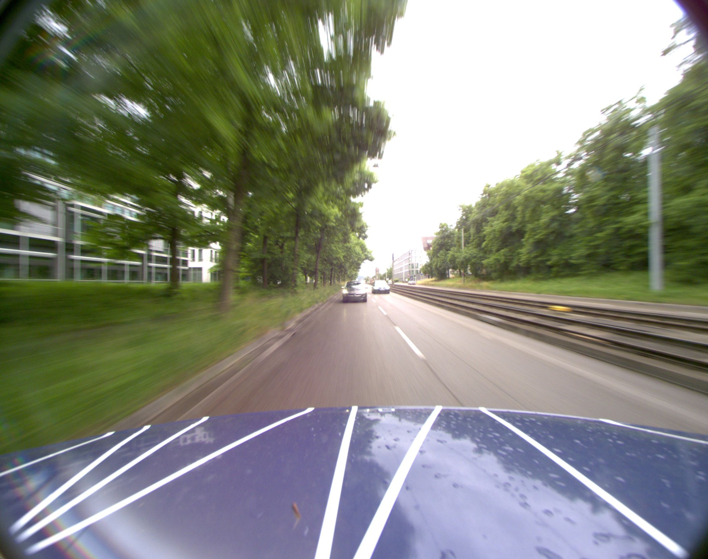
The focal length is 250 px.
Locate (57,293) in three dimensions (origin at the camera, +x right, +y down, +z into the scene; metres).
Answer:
(-12.25, 0.45, 10.23)

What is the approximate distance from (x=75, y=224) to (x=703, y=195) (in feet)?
161

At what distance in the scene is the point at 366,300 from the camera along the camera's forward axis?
727 inches

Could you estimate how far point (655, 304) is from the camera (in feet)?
48.5

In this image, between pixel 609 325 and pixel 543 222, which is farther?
pixel 543 222

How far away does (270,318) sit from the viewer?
7.59 metres

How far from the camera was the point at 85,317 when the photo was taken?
8.58 metres

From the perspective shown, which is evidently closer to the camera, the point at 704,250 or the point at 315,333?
the point at 315,333

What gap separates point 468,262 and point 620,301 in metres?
31.9

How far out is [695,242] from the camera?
573 inches

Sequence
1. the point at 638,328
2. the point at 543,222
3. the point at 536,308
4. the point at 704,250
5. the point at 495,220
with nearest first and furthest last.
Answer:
the point at 638,328 → the point at 536,308 → the point at 704,250 → the point at 543,222 → the point at 495,220

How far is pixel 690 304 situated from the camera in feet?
44.0

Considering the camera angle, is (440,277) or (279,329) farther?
(440,277)

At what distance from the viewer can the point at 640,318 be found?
29.7ft

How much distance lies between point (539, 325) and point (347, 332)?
21.4 ft

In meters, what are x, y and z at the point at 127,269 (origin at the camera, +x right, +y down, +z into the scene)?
(-25.28, -1.38, 27.61)

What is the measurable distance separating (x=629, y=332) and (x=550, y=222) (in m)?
23.8

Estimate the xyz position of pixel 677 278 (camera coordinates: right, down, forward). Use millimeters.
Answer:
(19903, -229, 15347)

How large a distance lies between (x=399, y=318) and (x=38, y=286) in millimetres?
16172

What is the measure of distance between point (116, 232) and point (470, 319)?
18779 millimetres

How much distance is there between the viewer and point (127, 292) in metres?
14.2

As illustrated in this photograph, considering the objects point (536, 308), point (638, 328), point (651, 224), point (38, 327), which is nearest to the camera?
point (38, 327)

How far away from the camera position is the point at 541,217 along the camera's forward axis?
28397 mm
